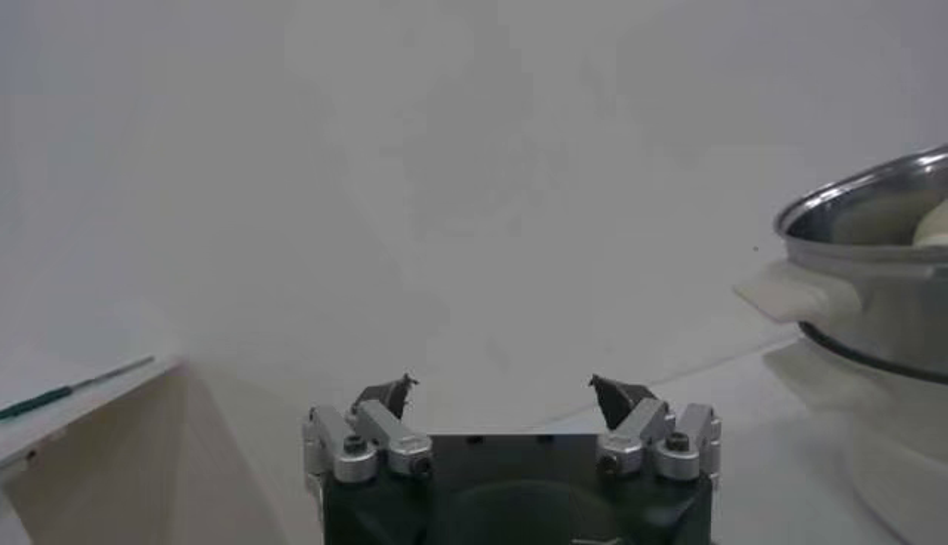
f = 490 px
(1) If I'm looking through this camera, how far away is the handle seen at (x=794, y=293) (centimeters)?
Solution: 30.3 cm.
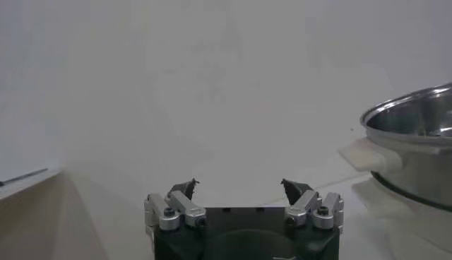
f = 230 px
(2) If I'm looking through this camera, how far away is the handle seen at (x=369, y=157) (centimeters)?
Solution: 27.8 cm.
